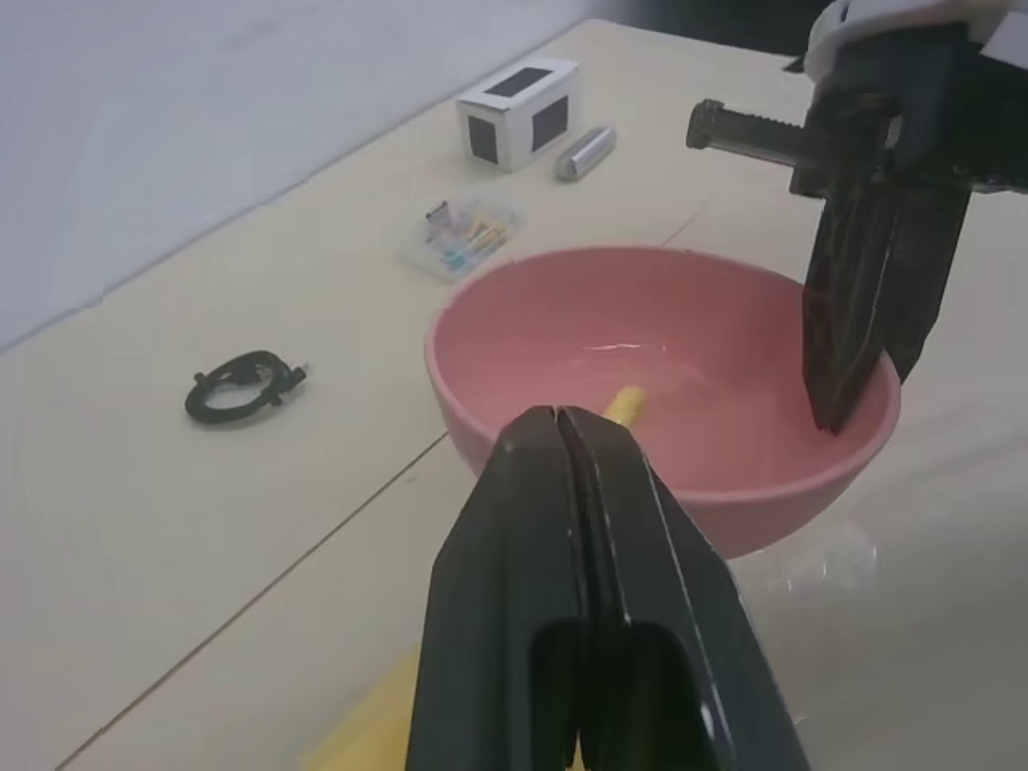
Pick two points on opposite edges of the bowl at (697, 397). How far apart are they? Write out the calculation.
True span ≈ 13.0 cm
Opposite edges: (441, 313), (875, 456)
Span in pixels = √((875 - 441)² + (456 - 313)²) = 457 px
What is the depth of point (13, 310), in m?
0.515
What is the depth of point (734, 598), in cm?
6.1
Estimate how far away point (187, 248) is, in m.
0.599
